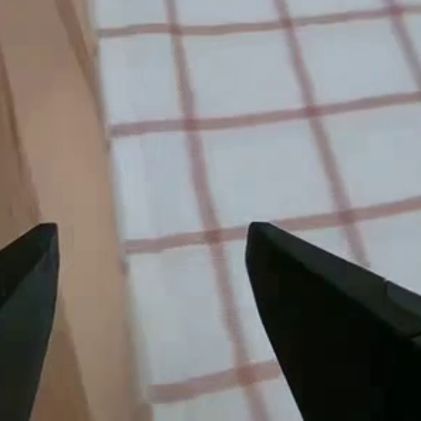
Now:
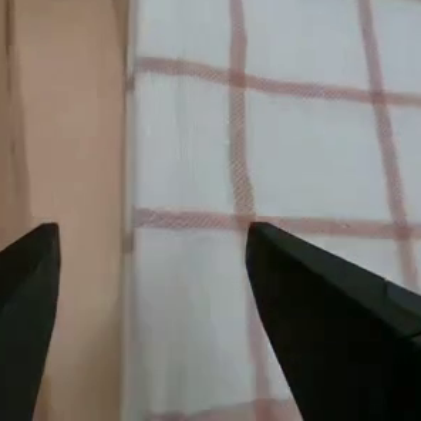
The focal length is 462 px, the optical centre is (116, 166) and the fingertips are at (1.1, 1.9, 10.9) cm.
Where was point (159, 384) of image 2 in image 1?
[160, 367]
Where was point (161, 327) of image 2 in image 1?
[156, 329]
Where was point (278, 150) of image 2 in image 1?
[232, 172]
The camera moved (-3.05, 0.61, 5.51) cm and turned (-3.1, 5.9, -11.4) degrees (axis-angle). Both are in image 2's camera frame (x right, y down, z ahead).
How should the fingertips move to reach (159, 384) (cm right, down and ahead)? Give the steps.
In image 1: (160, 367)
Lens distortion: small
With the camera's turn undone = (160, 367) rotated by (3.1, -5.9, 11.4) degrees = (75, 338)
Disparity in x = 75 − 159 = -84 px
Pixels from centre = 75 − 116 = -41 px
Depth = (focal length × move right − pixels from centre × move ahead) ÷ disparity = (462 × (-3.05) − (-41) × 5.51) ÷ (-84) = (-1409.1 − (-225.91)) ÷ (-84) = -1183.19 ÷ (-84) = 14.1 cm
Right of the camera = (x − centre x) × depth ÷ focal length = (159 − 116) × 14.1 ÷ 462 = 1.3 cm
Down from the camera = (y − centre y) × depth ÷ focal length = (384 − 166) × 14.1 ÷ 462 = 6.7 cm
From the fingertips = (right, down, depth) − fingertips = (1.3, 6.7, 14.1) − (1.1, 1.9, 10.9) = (0.2, 4.8, 3.2) cm
Is that point where the fingertips would close? no
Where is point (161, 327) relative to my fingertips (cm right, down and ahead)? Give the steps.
In image 1: (156, 329)
Lens distortion: small
With the camera's turn undone = (156, 329) rotated by (3.1, -5.9, 11.4) degrees = (78, 301)
Disparity in x = 78 − 161 = -83 px
Pixels from centre = 78 − 116 = -38 px
Depth = (focal length × move right − pixels from centre × move ahead) ÷ disparity = (462 × (-3.05) − (-38) × 5.51) ÷ (-83) = (-1409.1 − (-209.38)) ÷ (-83) = -1199.72 ÷ (-83) = 14.5 cm
Right of the camera = (x − centre x) × depth ÷ focal length = (161 − 116) × 14.5 ÷ 462 = 1.4 cm
Down from the camera = (y − centre y) × depth ÷ focal length = (327 − 166) × 14.5 ÷ 462 = 5.1 cm
From the fingertips = (right, down, depth) − fingertips = (1.4, 5.1, 14.5) − (1.1, 1.9, 10.9) = (0.3, 3.2, 3.6) cm
Is that point where the fingertips would close? no
